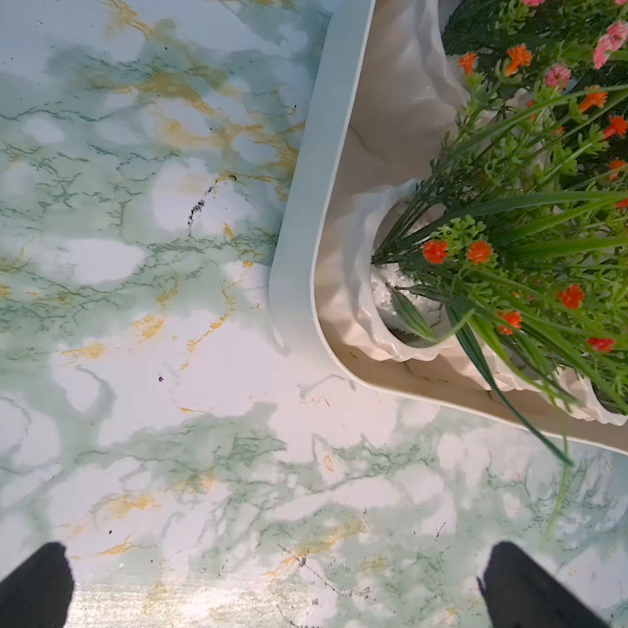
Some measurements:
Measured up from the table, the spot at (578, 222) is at 14.4 cm.
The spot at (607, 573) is 0.0 cm above the table.
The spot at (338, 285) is 6.8 cm above the table.
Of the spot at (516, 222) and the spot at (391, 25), the spot at (516, 222) is higher.
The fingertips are 16.4 cm off the table.
